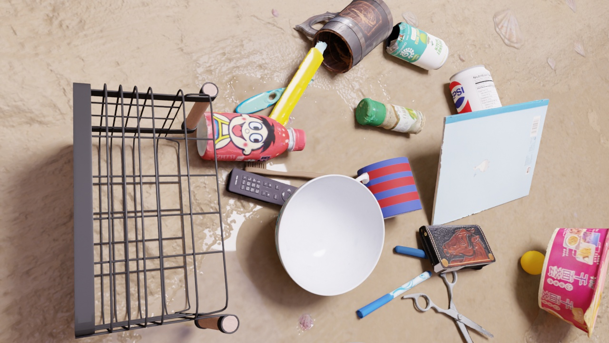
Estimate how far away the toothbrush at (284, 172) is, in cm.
60.5
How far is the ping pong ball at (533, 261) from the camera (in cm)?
74.2
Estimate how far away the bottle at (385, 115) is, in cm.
68.6
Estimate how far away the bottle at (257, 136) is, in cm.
56.2
